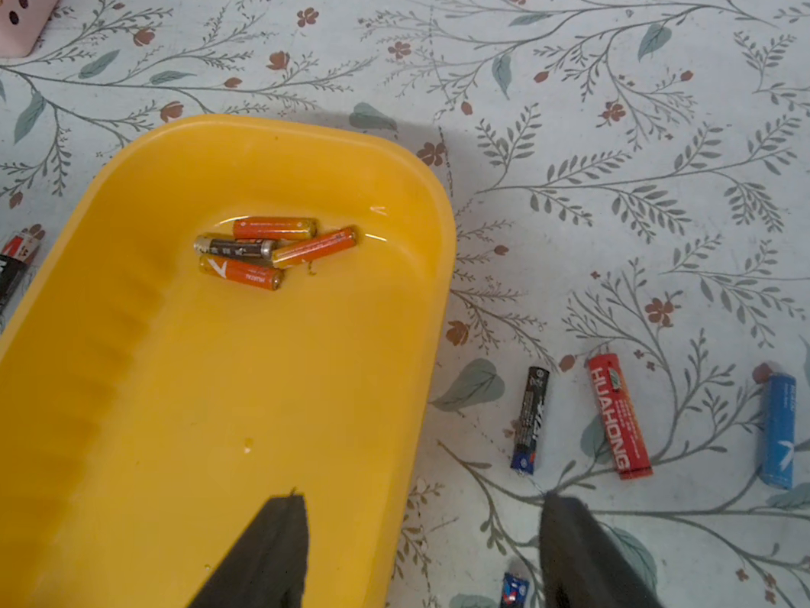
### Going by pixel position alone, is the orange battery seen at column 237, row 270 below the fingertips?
No.

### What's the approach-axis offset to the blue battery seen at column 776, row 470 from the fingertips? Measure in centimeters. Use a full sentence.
The axial distance from the jaws to the blue battery seen at column 776, row 470 is 8.3cm.

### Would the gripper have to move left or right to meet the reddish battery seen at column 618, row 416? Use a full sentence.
With respect to the fingers, the reddish battery seen at column 618, row 416 is located on the right.

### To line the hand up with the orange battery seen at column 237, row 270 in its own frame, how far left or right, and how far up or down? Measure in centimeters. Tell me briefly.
Go 9.7cm to the left and 4.4cm down.

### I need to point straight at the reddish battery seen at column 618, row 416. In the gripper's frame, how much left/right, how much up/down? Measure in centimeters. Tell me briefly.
Shift 8.2cm to the right and 7.1cm down.

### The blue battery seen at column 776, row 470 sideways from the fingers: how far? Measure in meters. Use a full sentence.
To line the gripper up with the blue battery seen at column 776, row 470, it needs to move 0.141m to the right.

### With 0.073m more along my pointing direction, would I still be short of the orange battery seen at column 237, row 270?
Yes

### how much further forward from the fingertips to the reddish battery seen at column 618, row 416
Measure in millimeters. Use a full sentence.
The reddish battery seen at column 618, row 416 lies ahead of the gripper tips, along the gripper axis, by 100mm.

